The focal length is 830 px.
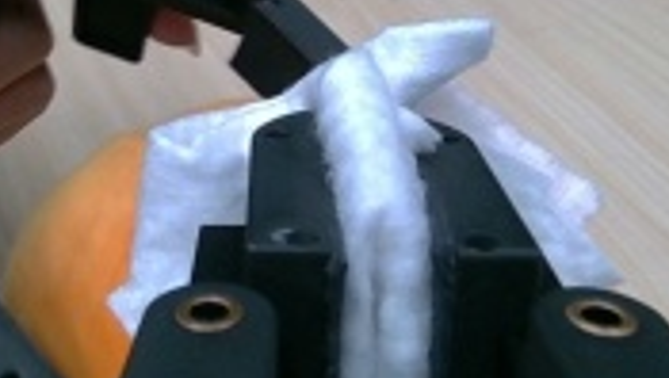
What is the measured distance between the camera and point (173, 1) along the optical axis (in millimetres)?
170

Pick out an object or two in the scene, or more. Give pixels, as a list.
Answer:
- fruit [66,234]
- bunched white wipe [395,93]

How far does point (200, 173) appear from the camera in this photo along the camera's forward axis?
86 millimetres

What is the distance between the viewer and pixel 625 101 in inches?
13.84

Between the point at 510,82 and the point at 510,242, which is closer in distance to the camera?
the point at 510,242

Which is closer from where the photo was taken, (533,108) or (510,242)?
(510,242)

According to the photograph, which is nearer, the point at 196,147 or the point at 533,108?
the point at 196,147

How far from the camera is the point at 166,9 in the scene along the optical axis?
0.182 meters

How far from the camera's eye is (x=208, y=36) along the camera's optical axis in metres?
0.366

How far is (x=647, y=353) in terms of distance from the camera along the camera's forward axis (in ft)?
0.209

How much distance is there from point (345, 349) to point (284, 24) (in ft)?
0.326

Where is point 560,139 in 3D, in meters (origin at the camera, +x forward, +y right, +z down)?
(0.331, 0.087, -0.020)

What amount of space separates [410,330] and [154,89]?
277mm

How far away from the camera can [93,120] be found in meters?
0.319

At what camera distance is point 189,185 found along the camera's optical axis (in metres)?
0.086

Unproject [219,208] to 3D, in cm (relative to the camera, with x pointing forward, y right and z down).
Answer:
(8.6, -1.2, 0.2)
